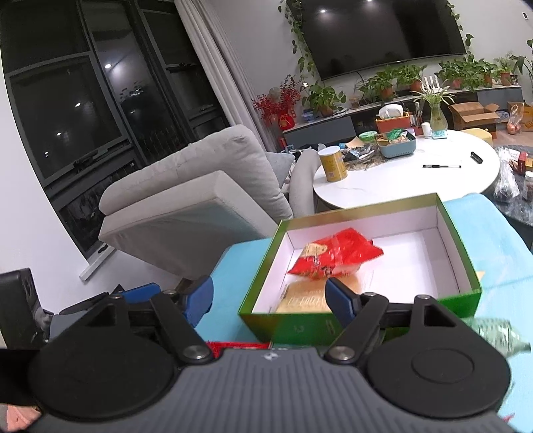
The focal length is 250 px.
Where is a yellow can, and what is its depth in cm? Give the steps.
Position in the image: (333, 163)
Opposite edges: (327, 147), (339, 181)
Size in pixels = √((339 - 327)² + (181 - 147)²) = 36 px
Real size ≈ 13.4 cm
Depth = focal length × real size / size in pixels = 250 × 13.4 / 36 = 93.1 cm
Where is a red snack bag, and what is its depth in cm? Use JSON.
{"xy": [336, 254], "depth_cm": 32.2}
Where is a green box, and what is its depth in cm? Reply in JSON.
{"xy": [299, 327], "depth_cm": 26.7}
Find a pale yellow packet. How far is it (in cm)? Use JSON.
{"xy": [303, 301], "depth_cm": 31.7}
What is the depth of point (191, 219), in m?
0.546
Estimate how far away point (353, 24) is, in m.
1.664
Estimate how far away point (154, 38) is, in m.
1.448
